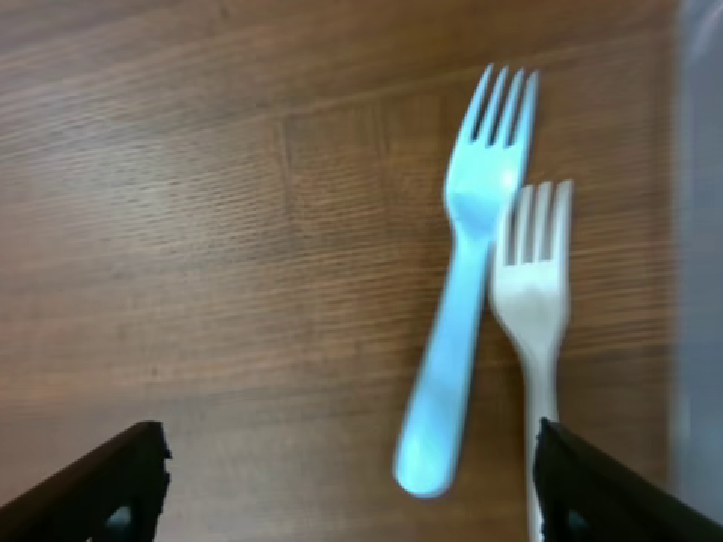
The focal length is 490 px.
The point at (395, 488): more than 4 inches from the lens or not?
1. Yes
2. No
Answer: 1.
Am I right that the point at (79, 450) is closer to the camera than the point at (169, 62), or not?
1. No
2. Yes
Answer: 1.
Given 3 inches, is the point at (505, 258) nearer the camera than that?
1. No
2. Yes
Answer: 1.
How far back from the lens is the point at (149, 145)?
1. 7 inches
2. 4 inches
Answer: 1.
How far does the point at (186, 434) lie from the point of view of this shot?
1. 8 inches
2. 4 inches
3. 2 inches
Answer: 1.
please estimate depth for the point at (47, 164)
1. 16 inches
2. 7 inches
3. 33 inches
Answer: 2.
